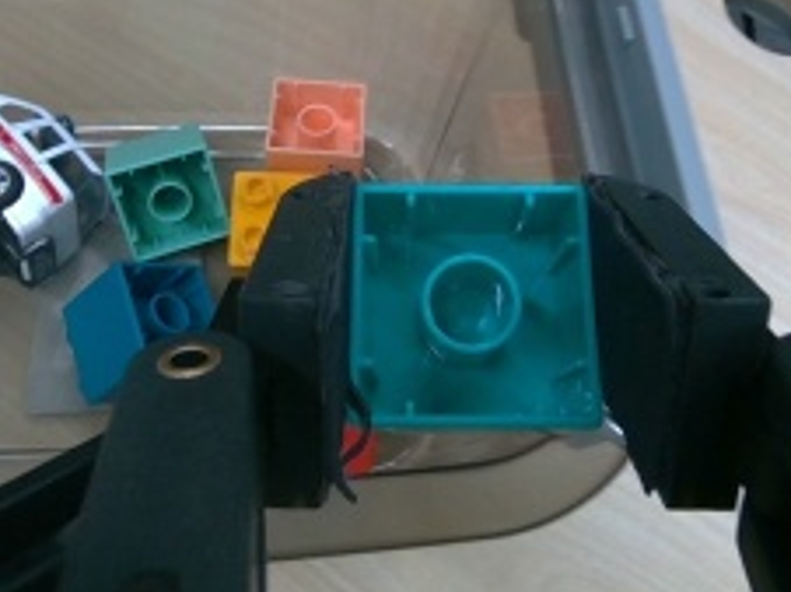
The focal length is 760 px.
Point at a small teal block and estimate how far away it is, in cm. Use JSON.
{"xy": [470, 299], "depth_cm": 9.7}
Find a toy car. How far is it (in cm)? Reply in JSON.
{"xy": [12, 173], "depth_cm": 21.5}
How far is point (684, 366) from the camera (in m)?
0.07
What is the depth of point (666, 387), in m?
0.08
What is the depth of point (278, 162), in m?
0.25
